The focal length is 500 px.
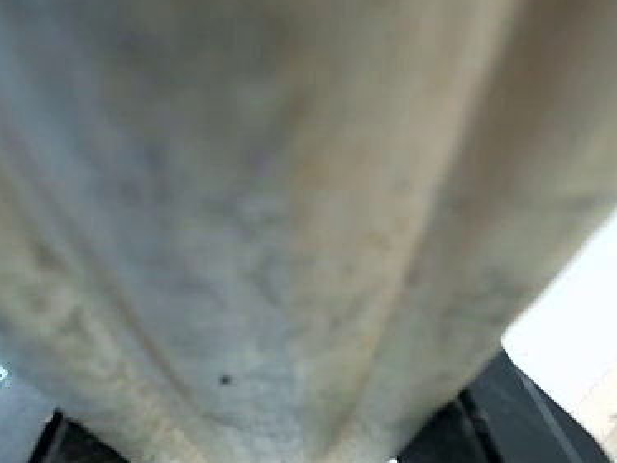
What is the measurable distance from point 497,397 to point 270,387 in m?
0.029

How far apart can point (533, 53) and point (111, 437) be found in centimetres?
6.4

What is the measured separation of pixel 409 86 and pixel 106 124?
2.3cm

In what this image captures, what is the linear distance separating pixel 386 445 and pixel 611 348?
1.431 feet

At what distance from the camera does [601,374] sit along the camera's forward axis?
1.295 feet

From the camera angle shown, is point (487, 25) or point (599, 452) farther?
point (599, 452)

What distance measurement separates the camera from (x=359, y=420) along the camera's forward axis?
0.068m

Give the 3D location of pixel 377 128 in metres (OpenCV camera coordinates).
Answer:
(0.005, -0.008, 0.040)

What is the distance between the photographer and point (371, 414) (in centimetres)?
6.7

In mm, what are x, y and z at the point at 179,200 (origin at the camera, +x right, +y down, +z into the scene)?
(-11, -3, 41)

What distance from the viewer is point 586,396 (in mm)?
387

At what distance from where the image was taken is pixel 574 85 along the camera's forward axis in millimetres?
40

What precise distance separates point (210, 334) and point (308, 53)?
30 mm

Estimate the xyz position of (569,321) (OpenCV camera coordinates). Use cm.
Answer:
(24.5, 8.6, 48.9)

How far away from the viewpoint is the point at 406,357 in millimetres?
59

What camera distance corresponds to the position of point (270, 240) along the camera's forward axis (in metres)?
0.044

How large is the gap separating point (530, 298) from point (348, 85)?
31 millimetres

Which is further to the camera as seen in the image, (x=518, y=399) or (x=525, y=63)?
(x=518, y=399)

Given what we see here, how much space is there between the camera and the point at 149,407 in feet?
0.202

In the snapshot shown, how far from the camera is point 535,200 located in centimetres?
4.5
